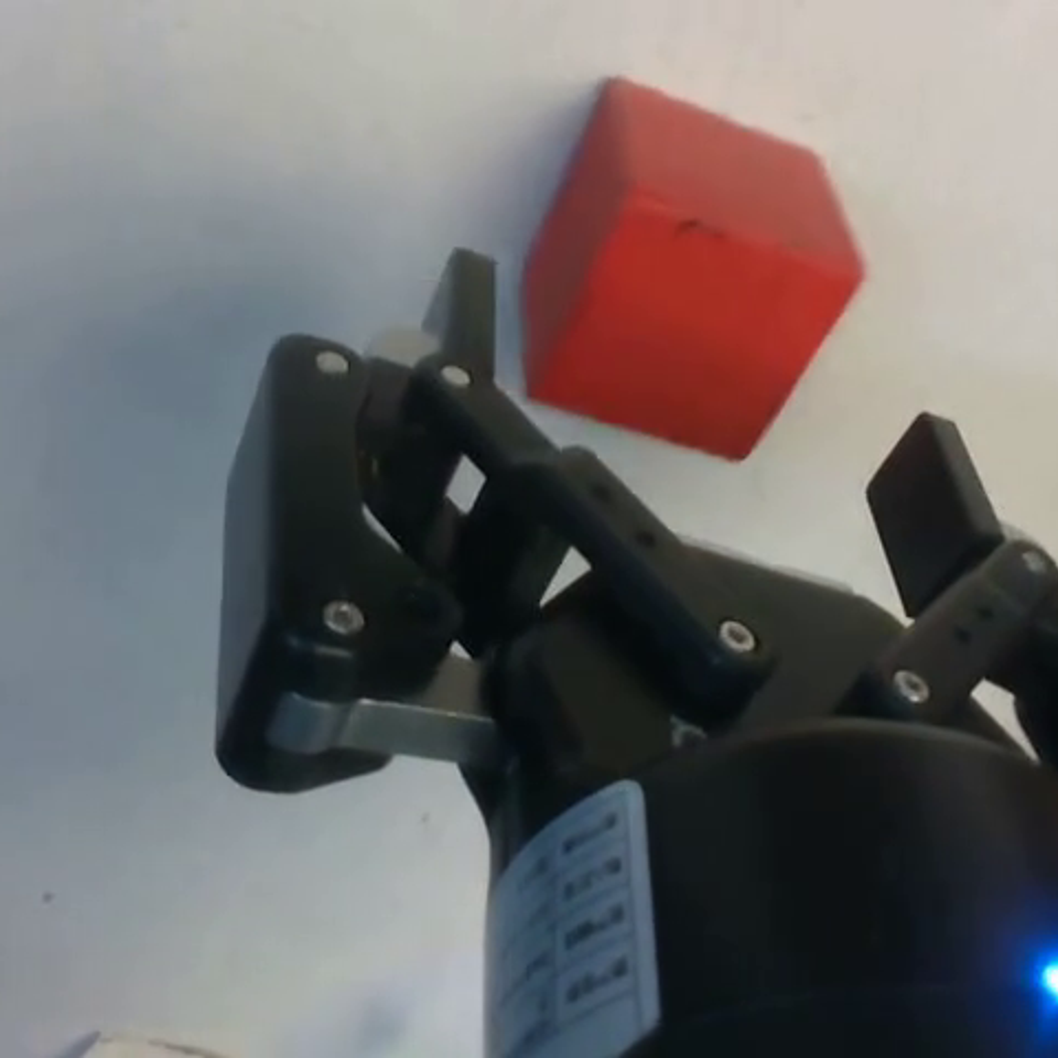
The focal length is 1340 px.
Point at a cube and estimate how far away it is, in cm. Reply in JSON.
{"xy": [688, 272], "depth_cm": 25.3}
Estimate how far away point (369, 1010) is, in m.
0.509
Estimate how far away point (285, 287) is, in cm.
30.9
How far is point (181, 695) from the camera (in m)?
0.396
